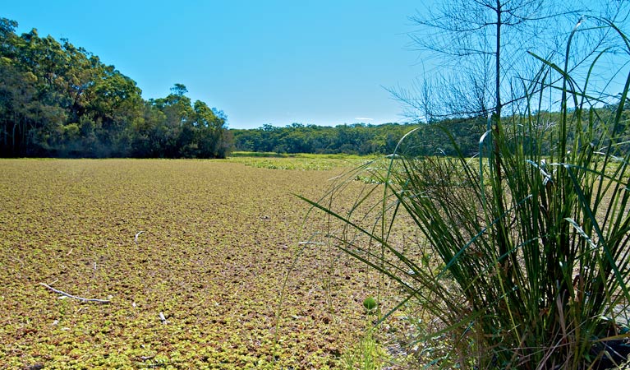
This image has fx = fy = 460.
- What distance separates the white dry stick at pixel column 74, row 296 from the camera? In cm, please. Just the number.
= 462.0
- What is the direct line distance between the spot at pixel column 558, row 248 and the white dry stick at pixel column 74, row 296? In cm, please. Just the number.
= 441.1
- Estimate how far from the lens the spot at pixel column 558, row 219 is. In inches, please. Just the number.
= 95.5
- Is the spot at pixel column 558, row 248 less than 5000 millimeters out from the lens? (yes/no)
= yes
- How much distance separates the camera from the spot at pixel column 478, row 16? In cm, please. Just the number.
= 416.2
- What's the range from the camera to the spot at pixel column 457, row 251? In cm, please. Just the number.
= 262.7
